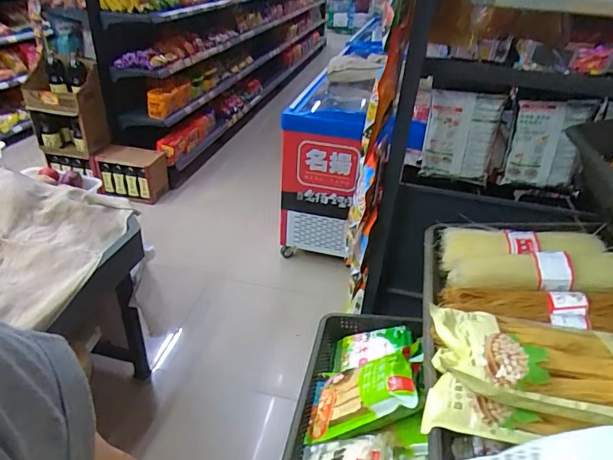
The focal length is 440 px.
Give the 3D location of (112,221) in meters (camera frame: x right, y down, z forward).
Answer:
(-0.561, -0.025, 1.263)

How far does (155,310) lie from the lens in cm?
147.7

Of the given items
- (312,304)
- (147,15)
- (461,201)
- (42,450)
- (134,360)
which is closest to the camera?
(42,450)

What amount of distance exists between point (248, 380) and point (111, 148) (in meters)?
1.709

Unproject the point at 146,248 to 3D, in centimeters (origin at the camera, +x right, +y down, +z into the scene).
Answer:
(-51.3, 5.8, 140.1)

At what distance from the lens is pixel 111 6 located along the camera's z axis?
244.0 cm

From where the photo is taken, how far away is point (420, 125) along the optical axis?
1688mm

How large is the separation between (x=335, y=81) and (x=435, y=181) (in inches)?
65.26

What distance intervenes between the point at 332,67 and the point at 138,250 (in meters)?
1.585

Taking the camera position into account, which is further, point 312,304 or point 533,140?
point 312,304

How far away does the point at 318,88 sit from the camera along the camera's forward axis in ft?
8.814

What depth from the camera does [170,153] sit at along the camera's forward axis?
2825 mm

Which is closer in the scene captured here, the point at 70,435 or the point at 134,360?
the point at 70,435

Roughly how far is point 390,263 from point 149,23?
84.79 inches

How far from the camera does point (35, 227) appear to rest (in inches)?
47.68

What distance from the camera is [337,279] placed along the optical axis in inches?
86.20

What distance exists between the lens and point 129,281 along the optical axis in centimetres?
144.2

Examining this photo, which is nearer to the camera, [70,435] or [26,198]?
[70,435]

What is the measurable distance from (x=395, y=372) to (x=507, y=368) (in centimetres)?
30.9

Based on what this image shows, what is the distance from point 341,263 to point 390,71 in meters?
1.570

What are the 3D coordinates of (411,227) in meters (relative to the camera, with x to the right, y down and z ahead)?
(0.247, -0.005, 1.034)

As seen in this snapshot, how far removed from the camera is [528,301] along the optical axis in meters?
0.684

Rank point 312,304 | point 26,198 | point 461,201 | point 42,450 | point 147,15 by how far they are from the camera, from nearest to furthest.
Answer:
point 42,450 → point 461,201 → point 26,198 → point 312,304 → point 147,15
